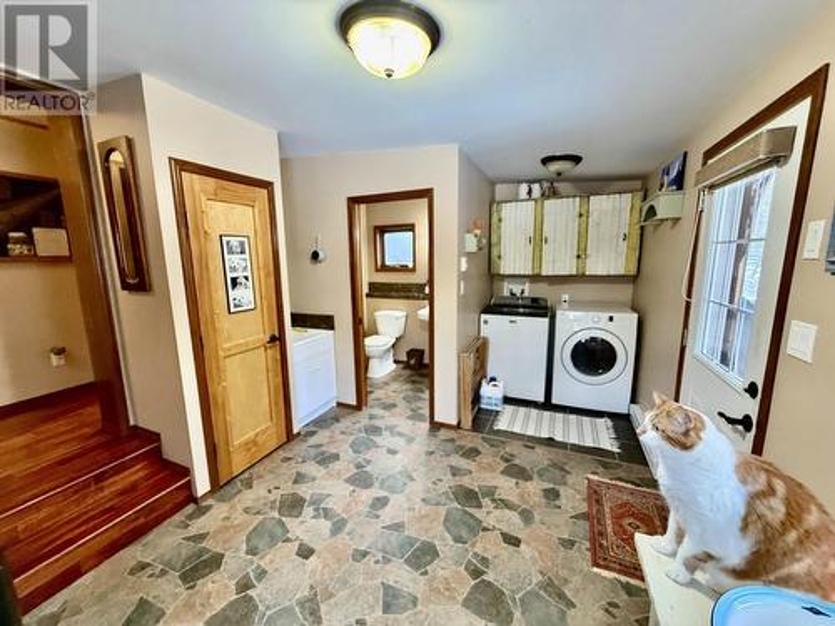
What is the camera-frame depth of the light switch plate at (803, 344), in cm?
120.2
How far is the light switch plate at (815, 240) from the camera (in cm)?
117.6
